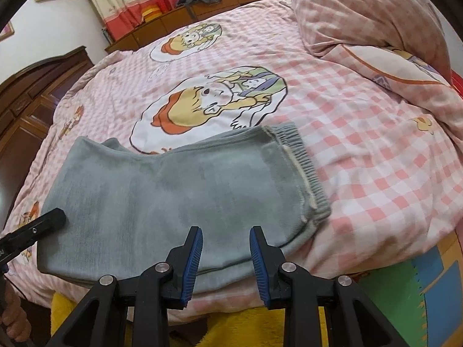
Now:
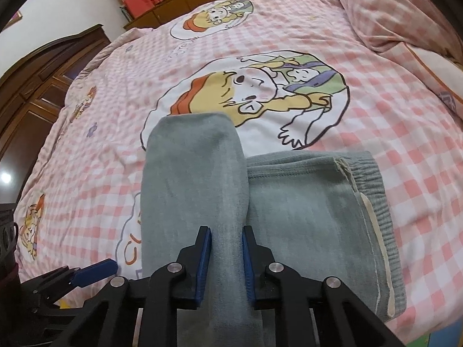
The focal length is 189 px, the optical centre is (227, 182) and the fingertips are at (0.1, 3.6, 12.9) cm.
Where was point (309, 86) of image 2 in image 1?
[257, 90]
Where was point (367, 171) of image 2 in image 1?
[288, 132]
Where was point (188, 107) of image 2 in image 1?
[167, 115]
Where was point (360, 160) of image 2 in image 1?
[284, 126]
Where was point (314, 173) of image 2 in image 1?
[251, 139]
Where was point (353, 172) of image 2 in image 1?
[278, 134]
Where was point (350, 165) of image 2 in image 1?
[275, 130]
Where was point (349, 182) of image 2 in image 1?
[274, 140]
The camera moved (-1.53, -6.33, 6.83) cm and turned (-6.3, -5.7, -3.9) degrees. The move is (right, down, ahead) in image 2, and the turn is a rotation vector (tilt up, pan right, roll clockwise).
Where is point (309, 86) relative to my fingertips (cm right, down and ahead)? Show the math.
In image 1: (257, 90)
Lens distortion: too large to triangulate
Estimated depth ≈ 21.3 cm
Right of the camera ≈ 11.1 cm
Down from the camera ≈ -13.0 cm
Offset = (right, down, depth) - fingertips = (11.1, -13.0, 21.3) - (0.1, 3.6, 12.9) = (11.0, -16.6, 8.4) cm
Between the fingers? no
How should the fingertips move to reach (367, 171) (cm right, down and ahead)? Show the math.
In image 1: (288, 132)
Lens distortion: large, but it mostly cancels out here
Corrected for the turn = (288, 132) rotated by (6.3, 5.7, 3.9) degrees = (317, 112)
Shift in y = 112 - 171 = -59 px
Pixels from centre = 112 - 182 = -70 px
Depth = (focal length * move down - pixels from centre * move ahead) / shift = (189 * (-6.33) - (-70) * 6.83) / (-59) = (-1196.37 - (-478.1)) / (-59) = -718.27 / (-59) = 12.2 cm
Right of the camera ≈ 11.3 cm
Down from the camera ≈ -0.9 cm
Offset = (right, down, depth) - fingertips = (11.3, -0.9, 12.2) - (0.1, 3.6, 12.9) = (11.2, -4.5, -0.7) cm
Between the fingers? no
